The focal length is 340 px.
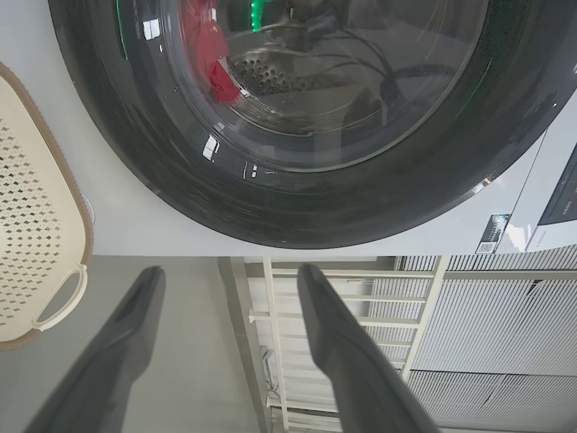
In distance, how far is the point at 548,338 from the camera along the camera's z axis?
6.572 ft

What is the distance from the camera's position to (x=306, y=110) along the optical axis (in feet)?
1.379

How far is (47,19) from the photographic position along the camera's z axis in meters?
0.315

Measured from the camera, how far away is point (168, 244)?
1.662 ft

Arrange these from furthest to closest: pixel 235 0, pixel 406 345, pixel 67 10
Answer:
pixel 406 345
pixel 235 0
pixel 67 10

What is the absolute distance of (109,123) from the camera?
0.341 m

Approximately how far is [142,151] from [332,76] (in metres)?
0.238

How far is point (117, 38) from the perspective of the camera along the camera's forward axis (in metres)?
0.302

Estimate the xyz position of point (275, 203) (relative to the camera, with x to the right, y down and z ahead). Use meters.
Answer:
(-0.016, -0.016, 0.408)

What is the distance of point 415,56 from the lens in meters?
0.368

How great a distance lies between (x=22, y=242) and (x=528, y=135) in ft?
2.055

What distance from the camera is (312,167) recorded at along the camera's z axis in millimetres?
404

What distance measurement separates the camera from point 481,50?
325 millimetres

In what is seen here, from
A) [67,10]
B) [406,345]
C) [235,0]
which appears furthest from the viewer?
[406,345]

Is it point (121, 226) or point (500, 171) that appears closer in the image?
point (500, 171)

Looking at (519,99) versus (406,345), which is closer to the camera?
(519,99)

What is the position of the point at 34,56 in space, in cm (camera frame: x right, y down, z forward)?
(-28.8, -18.6, 33.6)

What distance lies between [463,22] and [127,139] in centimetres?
35.2

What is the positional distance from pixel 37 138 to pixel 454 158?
480 millimetres

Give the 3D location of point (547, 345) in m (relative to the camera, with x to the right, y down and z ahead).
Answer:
(1.419, 0.716, 2.037)

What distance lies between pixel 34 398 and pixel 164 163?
1.506 feet

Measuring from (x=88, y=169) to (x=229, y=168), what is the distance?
0.692 ft
